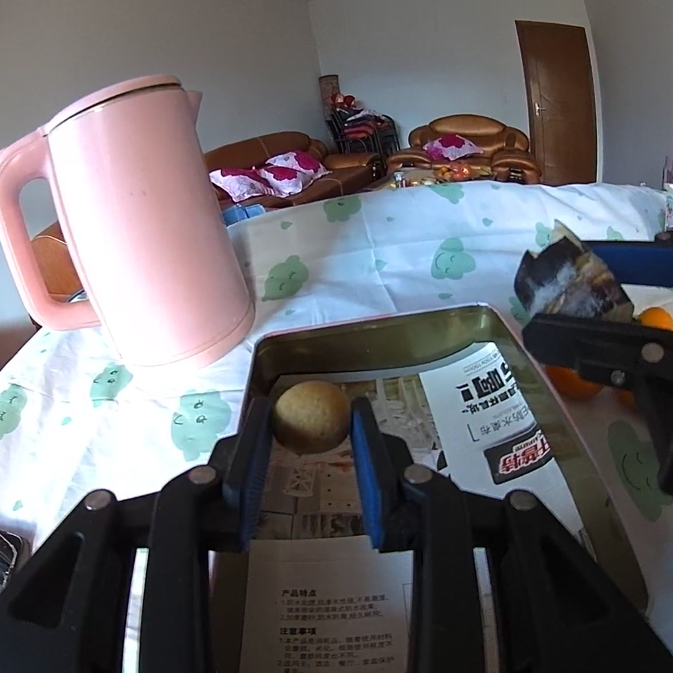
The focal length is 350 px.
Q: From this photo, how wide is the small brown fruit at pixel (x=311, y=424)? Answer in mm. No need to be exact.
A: Approximately 25 millimetres
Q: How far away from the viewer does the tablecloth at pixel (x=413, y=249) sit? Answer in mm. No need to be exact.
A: Approximately 360 millimetres
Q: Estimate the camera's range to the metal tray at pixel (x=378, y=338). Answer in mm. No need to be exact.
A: Approximately 215 millimetres
